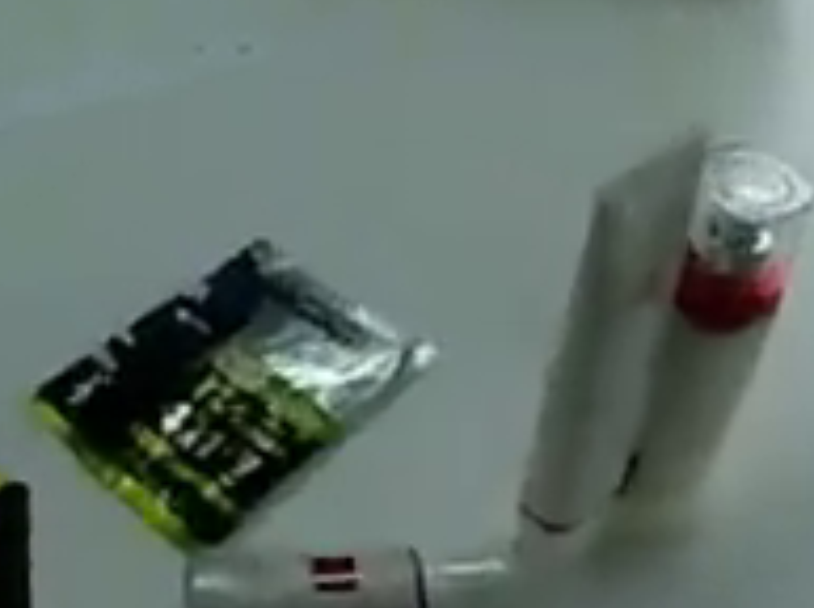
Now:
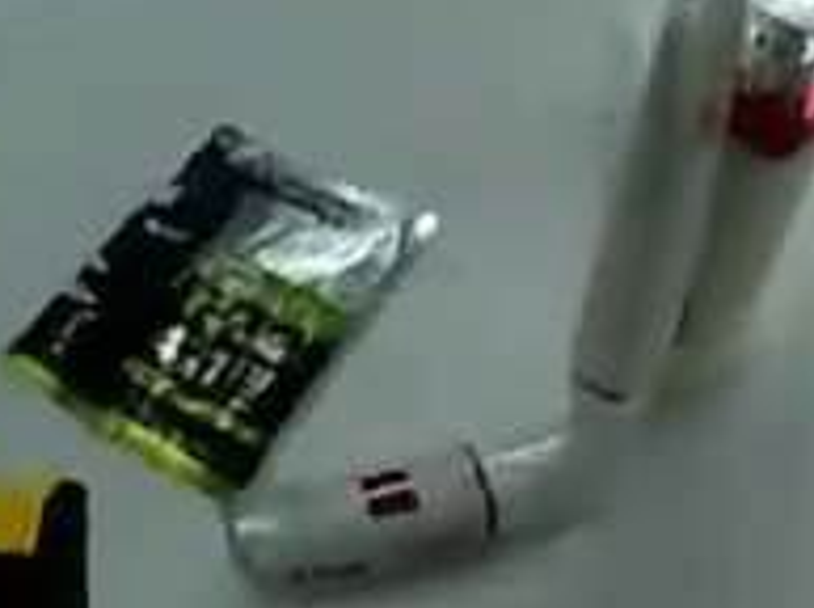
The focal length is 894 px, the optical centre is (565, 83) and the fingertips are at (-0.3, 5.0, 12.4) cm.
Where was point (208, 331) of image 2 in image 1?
[211, 412]
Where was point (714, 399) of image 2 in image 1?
[663, 552]
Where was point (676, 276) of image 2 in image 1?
[618, 431]
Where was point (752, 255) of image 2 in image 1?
[704, 420]
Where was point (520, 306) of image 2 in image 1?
[487, 438]
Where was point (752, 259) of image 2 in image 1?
[704, 424]
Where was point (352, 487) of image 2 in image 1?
[304, 565]
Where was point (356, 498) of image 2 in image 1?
[306, 575]
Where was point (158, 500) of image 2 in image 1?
[136, 545]
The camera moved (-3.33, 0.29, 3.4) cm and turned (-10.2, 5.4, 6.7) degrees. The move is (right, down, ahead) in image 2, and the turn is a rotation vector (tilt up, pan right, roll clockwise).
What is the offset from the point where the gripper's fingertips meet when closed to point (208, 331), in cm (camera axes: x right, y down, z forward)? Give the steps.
Same point in image 1: (211, 412)
Lens distortion: too large to triangulate
Estimated depth ≈ 31.8 cm
Right of the camera ≈ -13.8 cm
Down from the camera ≈ 9.6 cm
Offset = (right, down, depth) − fingertips = (-13.8, 9.6, 31.8) − (-0.3, 5.0, 12.4) = (-13.5, 4.6, 19.4) cm
Would the fingertips close on that exact spot? no
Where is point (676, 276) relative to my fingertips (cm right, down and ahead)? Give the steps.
Same point in image 1: (618, 431)
Lens distortion: large, but it has little effect on this depth
With the camera's turn undone = (618, 431) rotated by (10.2, -5.4, -6.7) degrees = (562, 254)
Disparity in x = 562 − 676 = -114 px
Pixels from centre = 562 − 565 = -3 px
Depth = (focal length × move right − pixels from centre × move ahead) ÷ disparity = (894 × (-3.33) − (-3) × 3.4) ÷ (-114) = (-2977.02 − (-10.2)) ÷ (-114) = -2966.82 ÷ (-114) = 26.0 cm
Right of the camera ≈ 3.3 cm
Down from the camera ≈ 5.8 cm
Offset = (right, down, depth) − fingertips = (3.3, 5.8, 26.0) − (-0.3, 5.0, 12.4) = (3.6, 0.8, 13.6) cm
Would the fingertips close on that exact spot? no
